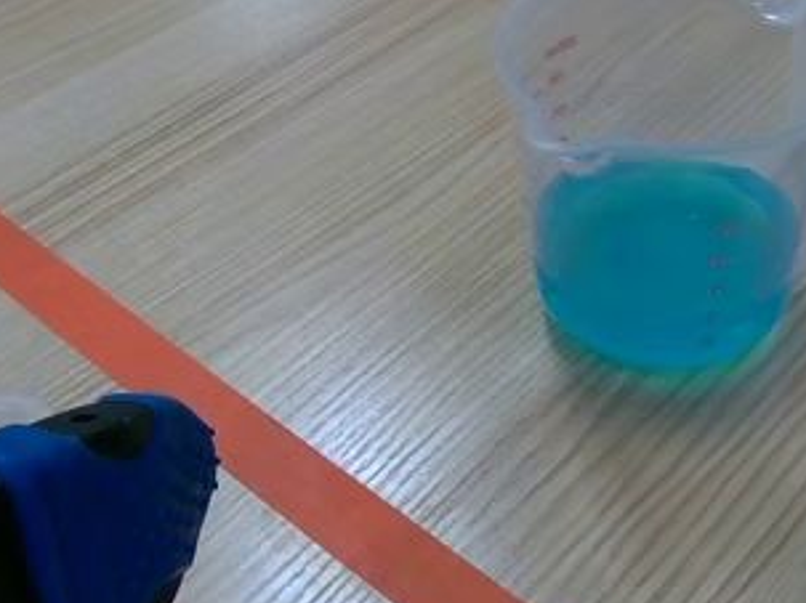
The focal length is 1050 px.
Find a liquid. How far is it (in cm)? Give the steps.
Pixel: (663, 256)
Opposite edges: (538, 264), (794, 264)
Span in pixels = 794 - 538 = 256 px
Physical span ≈ 6.7 cm
Depth = focal length · physical span / span in pixels = 1050 · 6.7 / 256 = 27.5 cm
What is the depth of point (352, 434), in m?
0.283
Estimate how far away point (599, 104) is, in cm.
30.8
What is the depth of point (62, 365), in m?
0.302
